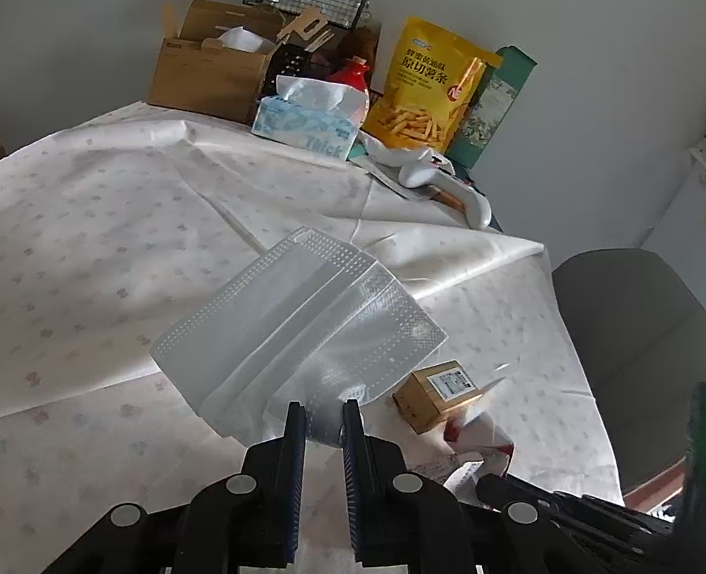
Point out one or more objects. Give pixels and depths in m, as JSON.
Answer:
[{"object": "open cardboard box", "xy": [210, 73], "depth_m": 0.444}, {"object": "white controller", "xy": [443, 182], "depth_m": 0.543}, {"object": "tissue box", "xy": [308, 127], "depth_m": 0.466}, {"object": "small brown box", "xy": [437, 394], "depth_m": 0.208}, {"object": "yellow snack bag", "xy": [425, 90], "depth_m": 0.672}, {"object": "grey chair", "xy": [638, 317], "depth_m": 0.572}]

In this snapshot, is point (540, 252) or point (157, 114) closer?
point (157, 114)

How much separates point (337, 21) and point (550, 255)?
0.914 metres

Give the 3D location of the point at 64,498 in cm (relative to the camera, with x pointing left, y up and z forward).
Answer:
(12.1, -8.8, 10.5)

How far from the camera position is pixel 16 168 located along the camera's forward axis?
0.234 m

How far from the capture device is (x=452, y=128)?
0.745 meters

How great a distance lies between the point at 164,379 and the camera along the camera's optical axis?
17.3 centimetres

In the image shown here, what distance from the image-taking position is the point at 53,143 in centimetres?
28.3

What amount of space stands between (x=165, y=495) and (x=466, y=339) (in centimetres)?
26.1

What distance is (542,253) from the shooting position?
1.875 ft

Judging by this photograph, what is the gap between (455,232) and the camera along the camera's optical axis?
0.421m

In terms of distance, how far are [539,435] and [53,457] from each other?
32.4cm

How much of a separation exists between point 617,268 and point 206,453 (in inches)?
30.64

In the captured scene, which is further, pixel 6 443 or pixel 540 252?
pixel 540 252

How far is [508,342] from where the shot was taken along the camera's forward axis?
0.342 metres

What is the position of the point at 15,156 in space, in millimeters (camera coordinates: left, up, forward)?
(323, 140, 240)

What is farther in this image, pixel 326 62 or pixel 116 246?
pixel 326 62

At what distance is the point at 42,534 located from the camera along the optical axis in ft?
0.288
